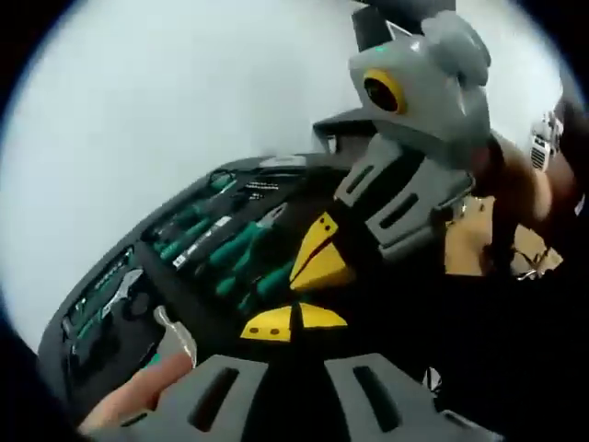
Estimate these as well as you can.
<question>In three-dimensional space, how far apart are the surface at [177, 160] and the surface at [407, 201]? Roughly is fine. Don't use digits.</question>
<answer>Sixty-six centimetres</answer>
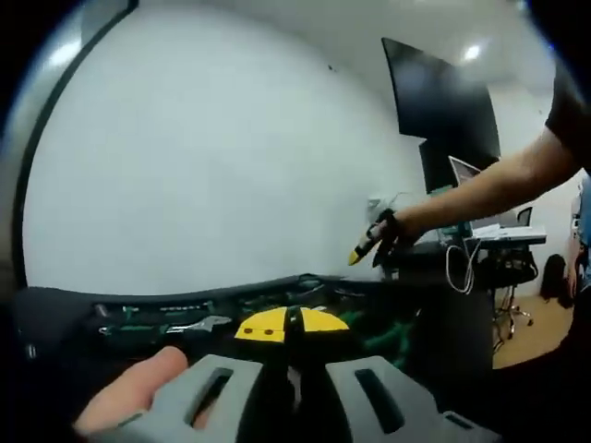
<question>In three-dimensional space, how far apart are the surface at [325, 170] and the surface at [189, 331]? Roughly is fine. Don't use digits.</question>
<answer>Ninety-three centimetres</answer>
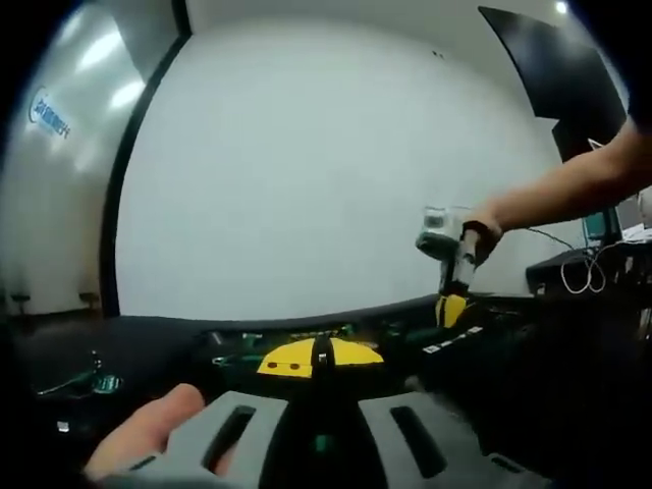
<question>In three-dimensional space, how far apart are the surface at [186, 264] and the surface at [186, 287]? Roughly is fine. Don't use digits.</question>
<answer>Seven centimetres</answer>
